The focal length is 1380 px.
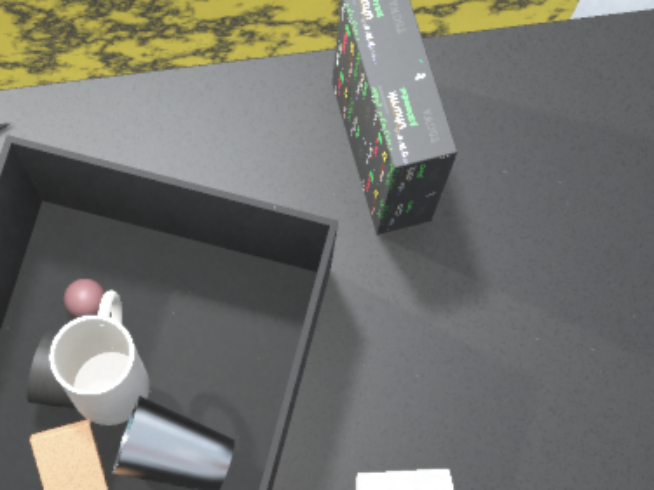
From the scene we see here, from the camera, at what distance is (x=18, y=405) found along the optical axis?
1.318m

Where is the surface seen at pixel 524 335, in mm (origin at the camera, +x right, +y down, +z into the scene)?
(195, 90, 1359)

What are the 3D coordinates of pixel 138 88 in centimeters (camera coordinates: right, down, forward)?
(-19.2, -15.9, 141.4)

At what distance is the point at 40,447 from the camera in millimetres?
1201

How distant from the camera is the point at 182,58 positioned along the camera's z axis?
2.190 meters

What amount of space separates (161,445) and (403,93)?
369 mm

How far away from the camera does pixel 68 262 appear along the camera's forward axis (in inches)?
53.48

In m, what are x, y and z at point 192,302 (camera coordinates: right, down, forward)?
(-0.132, 0.057, 1.352)

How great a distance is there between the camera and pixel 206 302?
1.353 meters

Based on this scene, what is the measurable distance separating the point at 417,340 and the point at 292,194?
195 mm

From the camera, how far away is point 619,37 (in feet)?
4.761

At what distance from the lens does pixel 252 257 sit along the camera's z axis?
136.7 centimetres

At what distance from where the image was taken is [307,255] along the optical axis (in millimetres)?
1315

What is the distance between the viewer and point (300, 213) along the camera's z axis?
120.7 cm
